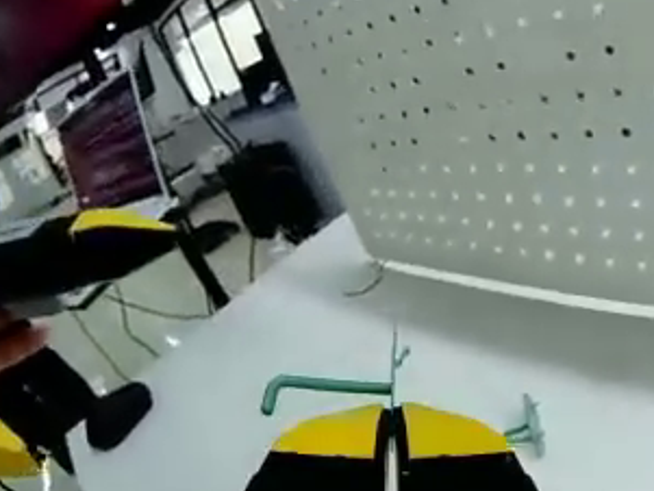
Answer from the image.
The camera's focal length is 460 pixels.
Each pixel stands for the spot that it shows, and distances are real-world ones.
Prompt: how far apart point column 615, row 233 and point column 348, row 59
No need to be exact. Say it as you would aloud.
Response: Two hundred fifty-nine millimetres.

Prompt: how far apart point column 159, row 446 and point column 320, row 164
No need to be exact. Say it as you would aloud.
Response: Two thousand one hundred fifty-five millimetres.

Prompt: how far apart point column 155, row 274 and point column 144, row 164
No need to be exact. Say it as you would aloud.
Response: Two thousand seven hundred fourteen millimetres.

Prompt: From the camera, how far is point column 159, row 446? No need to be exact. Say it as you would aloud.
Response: Four hundred twelve millimetres.

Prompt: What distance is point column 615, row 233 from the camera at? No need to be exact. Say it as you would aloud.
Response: Two hundred seventy-four millimetres.

